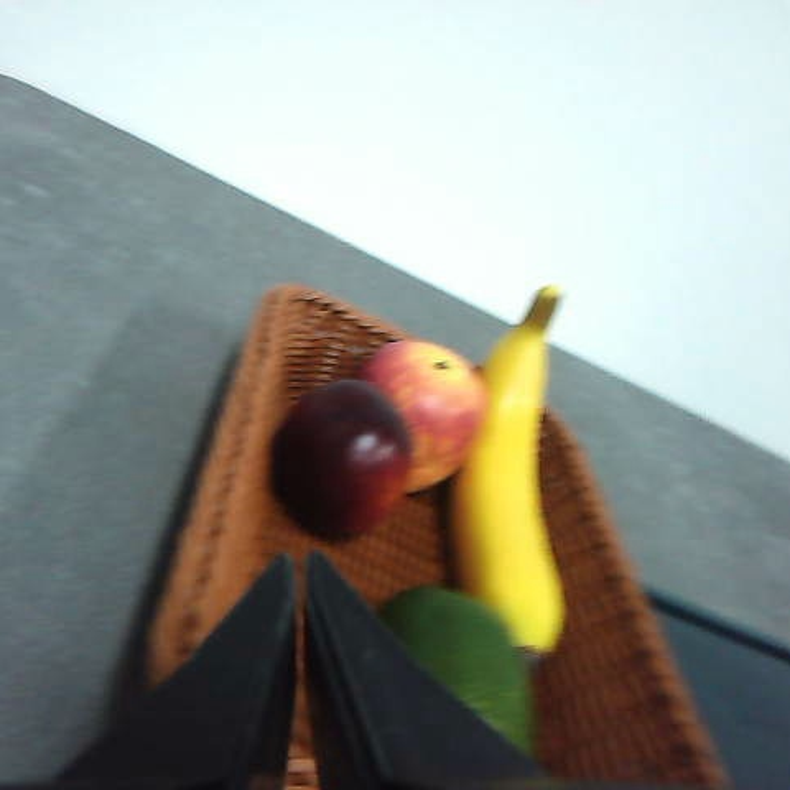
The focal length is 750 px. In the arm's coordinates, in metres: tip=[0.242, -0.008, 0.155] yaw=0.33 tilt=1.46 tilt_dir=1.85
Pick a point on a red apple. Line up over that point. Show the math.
Red apple: at (430, 408)
Where the gripper would land: below the picture
Gap right in the picture ≈ 0.091 m
Gap up in the picture ≈ 0.215 m
Picture right, in the arm's axes = (cos(yaw), sin(yaw)) = (cos(0.33), sin(0.33)) = (0.946, 0.324)
Picture up, in the arm's axes = (-sin(yaw), cos(yaw)) = (-0.324, 0.946)
Move = gap right × picture right + gap up × picture up = 0.091 × (0.946, 0.324) + 0.215 × (-0.324, 0.946) = (0.016, 0.233) m
Goal = tip + move = (0.242, -0.008) + (0.016, 0.233) = (0.258, 0.225) m
Length of the move = √(0.016² + 0.233²) = 0.234 m
Lined up before moving (within 0.02 m)? 0.234 ≥ 0.02, so no
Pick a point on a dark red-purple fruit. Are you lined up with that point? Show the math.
Dark red-purple fruit: at (339, 456)
Where the gripper would land: below the picture
Gap right in the picture ≈ 0.048 m
Gap up in the picture ≈ 0.166 m
Picture right, in the arm's axes = (cos(yaw), sin(yaw)) = (cos(0.33), sin(0.33)) = (0.946, 0.324)
Picture up, in the arm's axes = (-sin(yaw), cos(yaw)) = (-0.324, 0.946)
Move = gap right × picture right + gap up × picture up = 0.048 × (0.946, 0.324) + 0.166 × (-0.324, 0.946) = (-0.008, 0.173) m
Goal = tip + move = (0.242, -0.008) + (-0.008, 0.173) = (0.234, 0.165) m
Length of the move = √((-0.008)² + 0.173²) = 0.173 m
Lined up (within 0.02 m)? 0.173 ≥ 0.02, so no
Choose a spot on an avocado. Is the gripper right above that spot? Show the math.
Avocado: at (474, 657)
Where the gripper would land: below the picture
Gap right in the picture ≈ 0.092 m
Gap up in the picture ≈ 0.078 m
Picture right, in the arm's axes = (cos(yaw), sin(yaw)) = (cos(0.33), sin(0.33)) = (0.946, 0.324)
Picture up, in the arm's axes = (-sin(yaw), cos(yaw)) = (-0.324, 0.946)
Move = gap right × picture right + gap up × picture up = 0.092 × (0.946, 0.324) + 0.078 × (-0.324, 0.946) = (0.062, 0.104) m
Goal = tip + move = (0.242, -0.008) + (0.062, 0.104) = (0.304, 0.096) m
Length of the move = √(0.062² + 0.104²) = 0.121 m
Lined up (within 0.02 m)? 0.121 ≥ 0.02, so no
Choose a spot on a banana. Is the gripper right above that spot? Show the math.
Banana: at (509, 478)
Where the gripper would land: below the picture
Gap right in the picture ≈ 0.143 m
Gap up in the picture ≈ 0.211 m
Picture right, in the arm's axes = (cos(yaw), sin(yaw)) = (cos(0.33), sin(0.33)) = (0.946, 0.324)
Picture up, in the arm's axes = (-sin(yaw), cos(yaw)) = (-0.324, 0.946)
Move = gap right × picture right + gap up × picture up = 0.143 × (0.946, 0.324) + 0.211 × (-0.324, 0.946) = (0.067, 0.246) m
Goal = tip + move = (0.242, -0.008) + (0.067, 0.246) = (0.309, 0.238) m
Length of the move = √(0.067² + 0.246²) = 0.255 m
Lined up (within 0.02 m)? 0.255 ≥ 0.02, so no
